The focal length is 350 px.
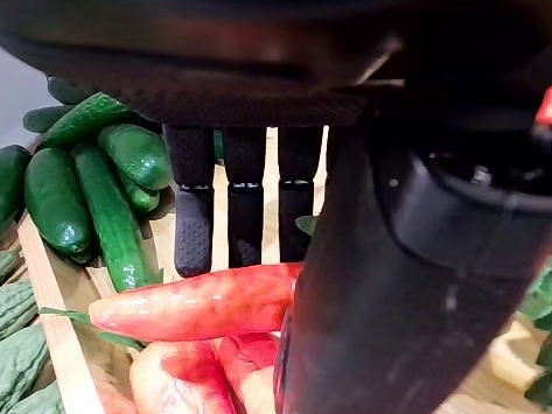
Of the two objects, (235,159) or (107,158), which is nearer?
(235,159)

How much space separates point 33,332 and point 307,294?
0.207 metres

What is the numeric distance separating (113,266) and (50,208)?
9.6cm

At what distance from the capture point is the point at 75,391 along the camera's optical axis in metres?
0.151

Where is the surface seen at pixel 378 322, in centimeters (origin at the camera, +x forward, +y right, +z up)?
(6.2, 1.8, -2.1)

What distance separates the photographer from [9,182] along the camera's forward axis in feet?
1.028

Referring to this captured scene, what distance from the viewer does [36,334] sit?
20.5 centimetres

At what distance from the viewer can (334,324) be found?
0.225 feet

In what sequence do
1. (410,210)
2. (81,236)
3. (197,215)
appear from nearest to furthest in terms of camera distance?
(410,210) → (197,215) → (81,236)

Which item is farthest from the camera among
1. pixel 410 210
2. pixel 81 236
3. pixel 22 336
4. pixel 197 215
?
pixel 81 236

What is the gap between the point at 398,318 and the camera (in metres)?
0.061

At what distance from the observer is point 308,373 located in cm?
7.9

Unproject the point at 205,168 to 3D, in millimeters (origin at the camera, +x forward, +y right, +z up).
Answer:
(134, -27, 14)

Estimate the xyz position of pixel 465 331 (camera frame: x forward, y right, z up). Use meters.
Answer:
(0.060, 0.032, -0.021)

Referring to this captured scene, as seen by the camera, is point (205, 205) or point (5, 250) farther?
point (5, 250)

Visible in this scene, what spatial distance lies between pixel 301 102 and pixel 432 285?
0.041 m

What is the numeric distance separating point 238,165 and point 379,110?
89 mm

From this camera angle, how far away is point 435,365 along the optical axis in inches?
2.56

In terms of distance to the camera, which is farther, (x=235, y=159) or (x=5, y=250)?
(x=5, y=250)

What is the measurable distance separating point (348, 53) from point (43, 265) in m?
0.264

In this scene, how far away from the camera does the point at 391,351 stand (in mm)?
64

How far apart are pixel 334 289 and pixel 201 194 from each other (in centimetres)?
8.4

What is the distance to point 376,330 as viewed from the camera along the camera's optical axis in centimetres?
6.3
